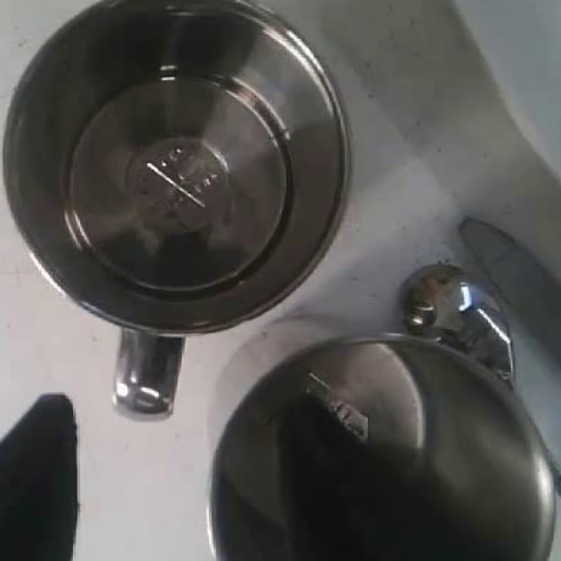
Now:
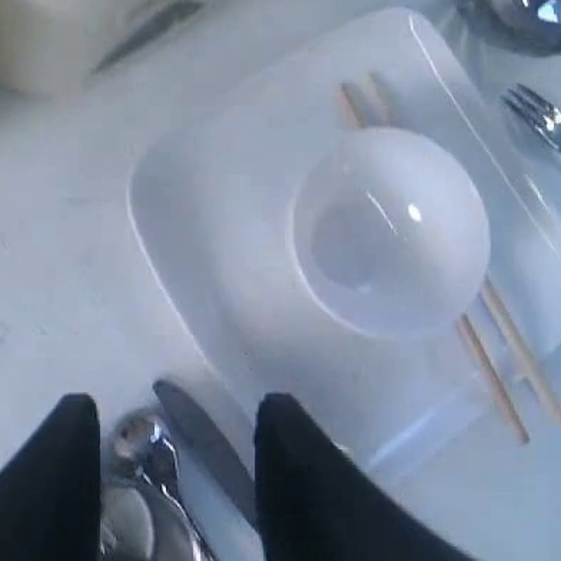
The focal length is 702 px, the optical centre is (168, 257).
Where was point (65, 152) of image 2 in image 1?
out of view
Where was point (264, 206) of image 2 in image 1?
out of view
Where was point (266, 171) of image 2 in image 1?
out of view
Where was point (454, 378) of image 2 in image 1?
out of view
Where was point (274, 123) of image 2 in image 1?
out of view
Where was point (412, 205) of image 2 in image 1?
out of view
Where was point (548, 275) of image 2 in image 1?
out of view
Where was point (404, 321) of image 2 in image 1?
out of view
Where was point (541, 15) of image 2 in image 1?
out of view
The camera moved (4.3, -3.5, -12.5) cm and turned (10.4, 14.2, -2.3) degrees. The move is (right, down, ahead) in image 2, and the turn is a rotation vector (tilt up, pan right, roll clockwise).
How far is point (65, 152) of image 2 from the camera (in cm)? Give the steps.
Match in image 1: out of view, so can't triangulate
Depth by eye ≈ 39.7 cm
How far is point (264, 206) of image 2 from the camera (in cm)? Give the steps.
Match in image 1: out of view, so can't triangulate
Depth by eye ≈ 41.2 cm
